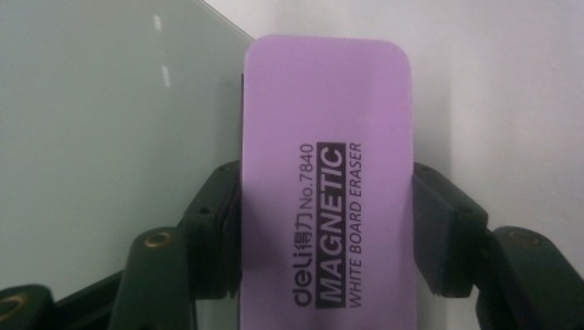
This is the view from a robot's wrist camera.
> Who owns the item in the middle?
I can't tell who owns it from the photo.
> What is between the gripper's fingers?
A purple Deli magnetic whiteboard eraser is between the fingers.
> What's the z-distance of the purple whiteboard eraser near (325, 137) from the camera? In millimeters, please. Reply in plain English.
Its depth is about 84 millimeters.
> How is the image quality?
Slightly grainy and soft, but readable.
